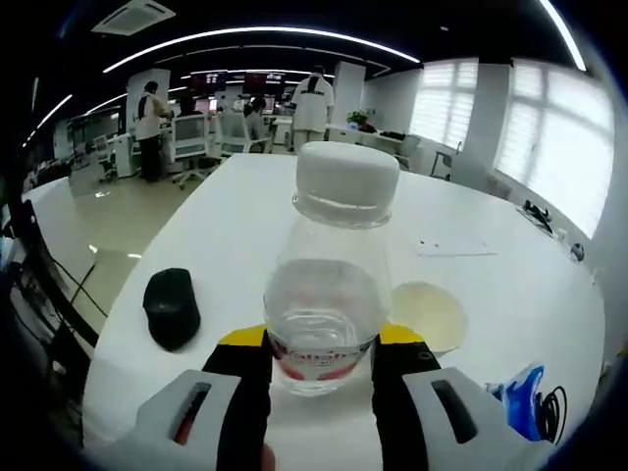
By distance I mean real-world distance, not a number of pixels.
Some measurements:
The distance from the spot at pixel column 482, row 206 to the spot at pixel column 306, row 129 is 222.2 cm.
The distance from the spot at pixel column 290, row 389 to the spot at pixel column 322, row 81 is 275.4 cm.
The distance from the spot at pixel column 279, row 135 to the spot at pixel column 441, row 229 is 293.5 cm.
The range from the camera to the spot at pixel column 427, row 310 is 14.0 cm.
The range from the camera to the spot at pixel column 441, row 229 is 43.7 cm.
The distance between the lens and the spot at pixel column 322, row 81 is 204.0 cm.
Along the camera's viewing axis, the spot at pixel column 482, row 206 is 70.9 cm out.
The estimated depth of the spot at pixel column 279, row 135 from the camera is 281.6 cm.
